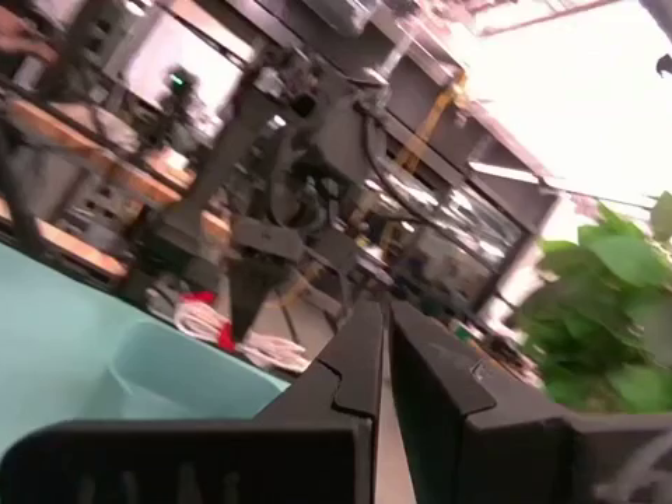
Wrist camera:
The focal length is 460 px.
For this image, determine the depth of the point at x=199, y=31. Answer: ~383.4 cm
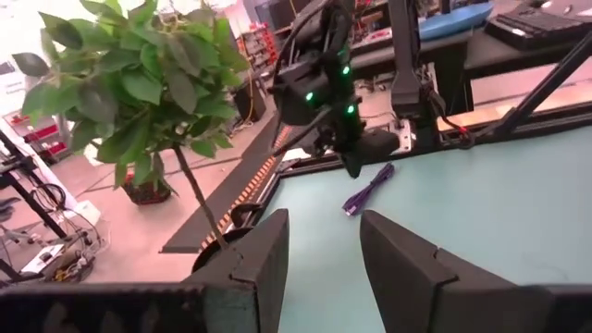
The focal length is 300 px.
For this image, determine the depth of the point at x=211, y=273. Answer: ~6.1 cm
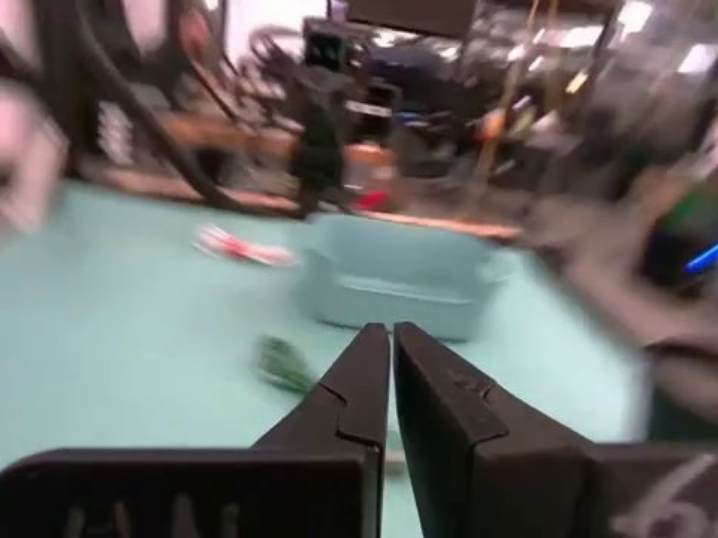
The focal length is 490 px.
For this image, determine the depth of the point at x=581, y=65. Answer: ~421.1 cm
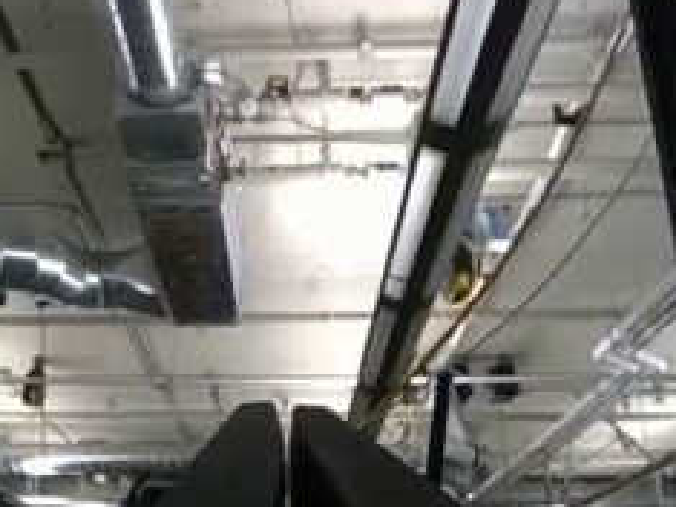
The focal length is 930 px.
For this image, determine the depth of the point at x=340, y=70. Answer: ~301.1 cm
